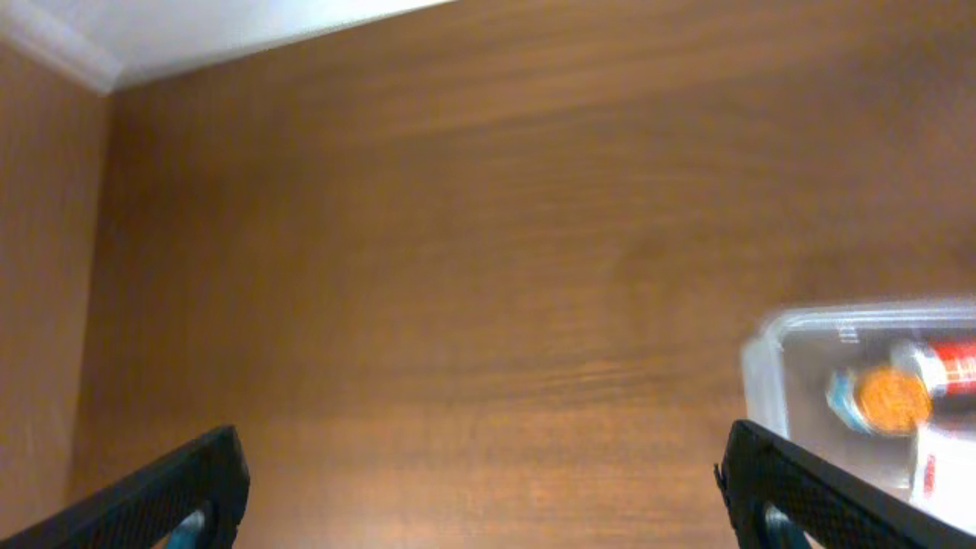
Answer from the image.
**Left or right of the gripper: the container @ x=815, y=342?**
right

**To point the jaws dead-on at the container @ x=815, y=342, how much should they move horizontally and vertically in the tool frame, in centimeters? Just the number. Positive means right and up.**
(25.6, -14.4)

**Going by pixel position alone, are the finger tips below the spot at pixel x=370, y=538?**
no

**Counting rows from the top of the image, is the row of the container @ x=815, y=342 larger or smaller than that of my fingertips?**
smaller

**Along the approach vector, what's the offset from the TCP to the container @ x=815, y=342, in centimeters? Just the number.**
25.3

